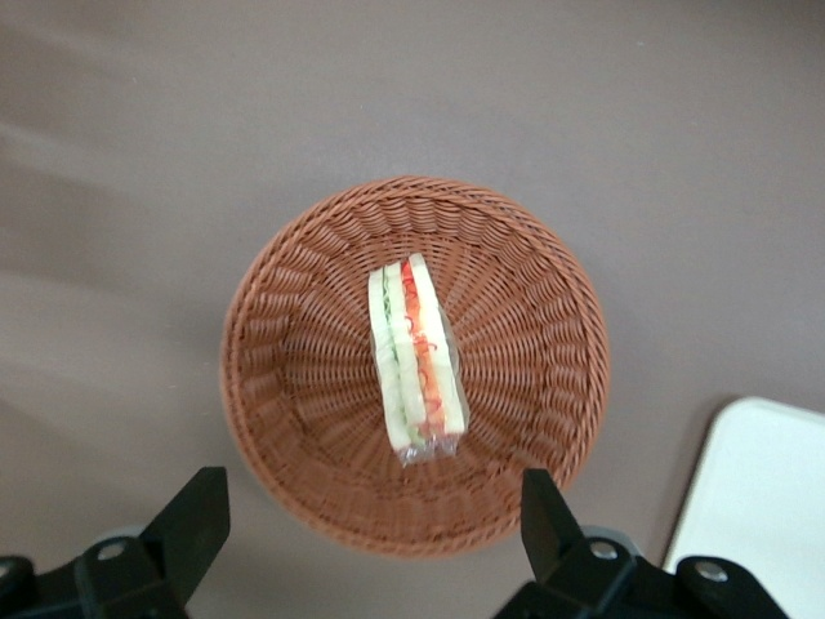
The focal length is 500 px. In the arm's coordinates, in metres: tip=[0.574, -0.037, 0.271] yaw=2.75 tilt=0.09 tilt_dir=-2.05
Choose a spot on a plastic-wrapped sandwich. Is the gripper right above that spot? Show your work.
Plastic-wrapped sandwich: pixel (417, 360)
Spot straight below the gripper: (394, 377)
Error right in the image ~ 0.015 m
Error up in the image ~ 0.011 m
Image right, in the arm's axes = (cos(yaw), sin(yaw)) = (cos(2.75), sin(2.75)) = (-0.924, 0.382)
Image up, in the arm's axes = (-sin(yaw), cos(yaw)) = (-0.382, -0.924)
Move = error right * image right + error up * image up = 0.015 * (-0.924, 0.382) + 0.011 * (-0.382, -0.924) = (-0.018, -0.004) m
Goal = tip + move = (0.574, -0.037) + (-0.018, -0.004) = (0.556, -0.041) m
Distance to move = sqrt((-0.018)**2 + (-0.004)**2) = 0.018 m
Lined up (within 0.02 m)? 0.018 < 0.02, so yes
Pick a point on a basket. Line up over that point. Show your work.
Basket: pixel (299, 381)
Spot straight below the gripper: (394, 377)
Error right in the image ~ -0.083 m
Error up in the image ~ -0.021 m
Image right, in the arm's axes = (cos(yaw), sin(yaw)) = (cos(2.75), sin(2.75)) = (-0.924, 0.382)
Image up, in the arm's axes = (-sin(yaw), cos(yaw)) = (-0.382, -0.924)
Move = error right * image right + error up * image up = -0.083 * (-0.924, 0.382) + (-0.021) * (-0.382, -0.924) = (0.085, -0.012) m
Goal = tip + move = (0.574, -0.037) + (0.085, -0.012) = (0.659, -0.049) m
Distance to move = sqrt(0.085**2 + (-0.012)**2) = 0.086 m
Already lined up (within 0.02 m)? 0.086 >= 0.02, so no
